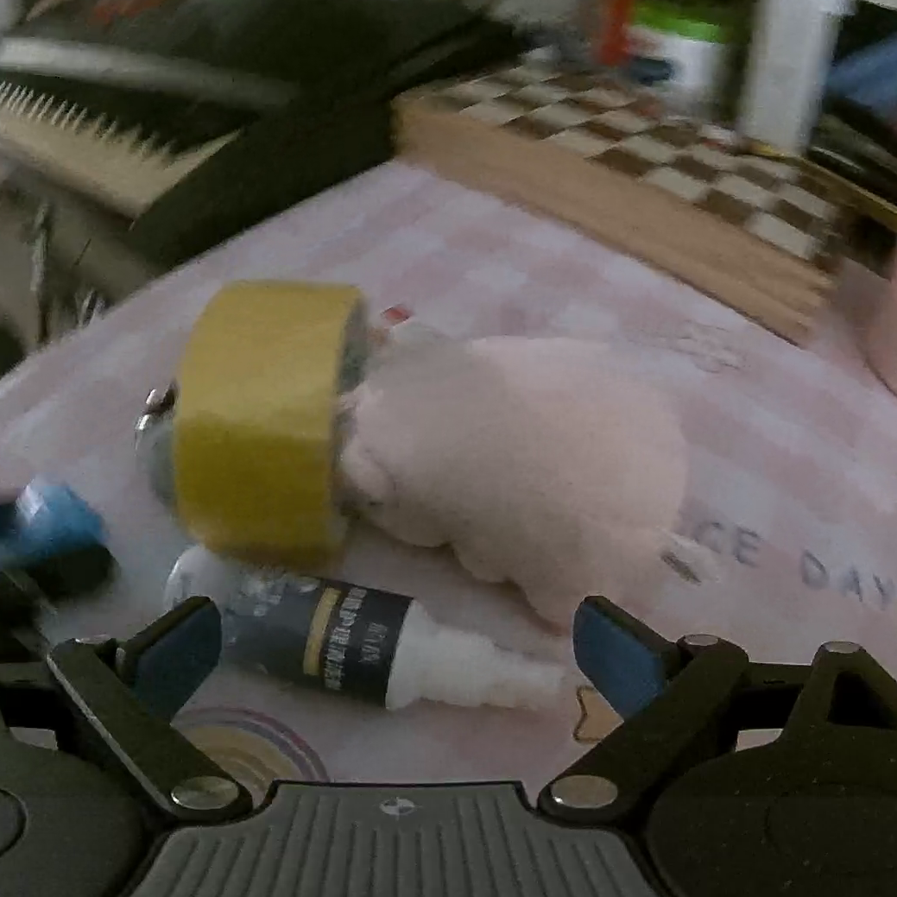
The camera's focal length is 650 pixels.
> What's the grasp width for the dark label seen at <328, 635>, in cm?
Approximately 3.0 centimeters.
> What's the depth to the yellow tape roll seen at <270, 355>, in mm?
Approximately 167 millimeters.
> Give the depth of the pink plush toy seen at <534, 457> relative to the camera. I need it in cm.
Approximately 16.4 centimeters.
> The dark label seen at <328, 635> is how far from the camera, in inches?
Approximately 6.5 inches.
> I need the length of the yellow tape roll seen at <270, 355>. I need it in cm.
Approximately 8.1 centimeters.
